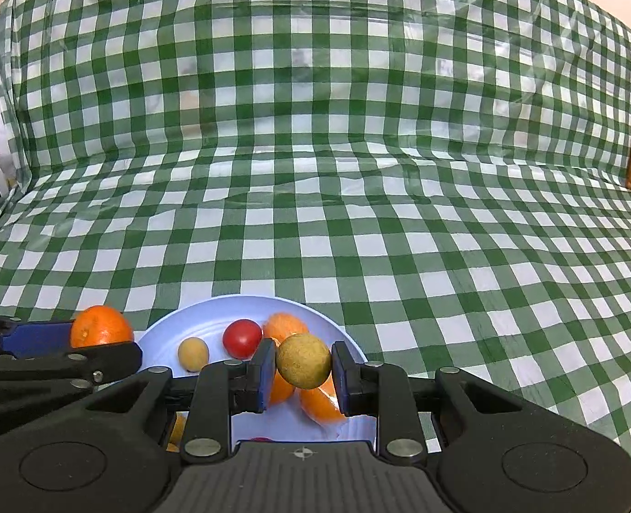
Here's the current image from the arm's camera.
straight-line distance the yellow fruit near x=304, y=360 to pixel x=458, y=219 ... 36.3 centimeters
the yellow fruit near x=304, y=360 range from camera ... 13.1 centimeters
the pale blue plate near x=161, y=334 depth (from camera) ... 25.9 centimeters
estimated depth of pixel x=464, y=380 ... 8.5 centimeters
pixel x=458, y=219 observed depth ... 42.5 centimeters
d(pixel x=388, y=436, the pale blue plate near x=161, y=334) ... 24.5 centimeters
